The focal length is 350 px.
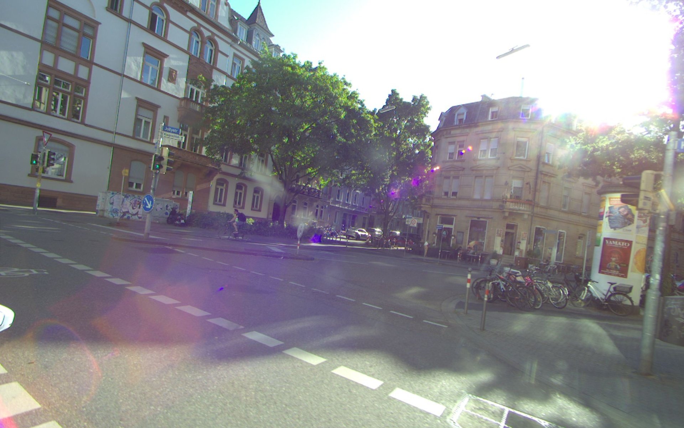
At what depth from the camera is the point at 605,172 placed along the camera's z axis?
16888 millimetres

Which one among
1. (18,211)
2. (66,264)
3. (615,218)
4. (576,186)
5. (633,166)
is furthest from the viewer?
(576,186)

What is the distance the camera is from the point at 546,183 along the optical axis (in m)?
31.2

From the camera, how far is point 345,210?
53099 millimetres

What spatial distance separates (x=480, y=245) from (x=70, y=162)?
3226cm

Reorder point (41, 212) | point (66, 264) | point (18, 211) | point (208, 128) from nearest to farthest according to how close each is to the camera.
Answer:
point (66, 264) < point (18, 211) < point (41, 212) < point (208, 128)

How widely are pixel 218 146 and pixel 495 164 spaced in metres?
23.5

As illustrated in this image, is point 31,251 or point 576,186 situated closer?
point 31,251

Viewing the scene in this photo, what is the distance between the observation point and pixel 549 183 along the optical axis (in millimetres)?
31349

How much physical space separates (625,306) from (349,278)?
869 centimetres

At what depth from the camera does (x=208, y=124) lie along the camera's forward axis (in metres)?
27.5

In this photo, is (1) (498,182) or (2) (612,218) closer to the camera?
(2) (612,218)

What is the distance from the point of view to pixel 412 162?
34062 mm

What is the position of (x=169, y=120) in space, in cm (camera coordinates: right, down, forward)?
(-1413, -800, 2845)

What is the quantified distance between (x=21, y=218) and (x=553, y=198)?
120 ft

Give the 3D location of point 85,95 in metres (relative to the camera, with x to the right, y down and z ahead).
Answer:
(-17.39, -8.27, 23.66)

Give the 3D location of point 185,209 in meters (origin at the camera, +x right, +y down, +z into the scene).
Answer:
(-11.70, -1.01, 25.94)

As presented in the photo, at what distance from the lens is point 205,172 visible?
3093 cm

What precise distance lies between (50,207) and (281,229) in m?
15.6

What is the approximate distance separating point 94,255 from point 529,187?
31370 mm

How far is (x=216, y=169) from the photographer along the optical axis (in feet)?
103

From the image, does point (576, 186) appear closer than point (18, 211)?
No

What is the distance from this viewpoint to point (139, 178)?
89.0 feet
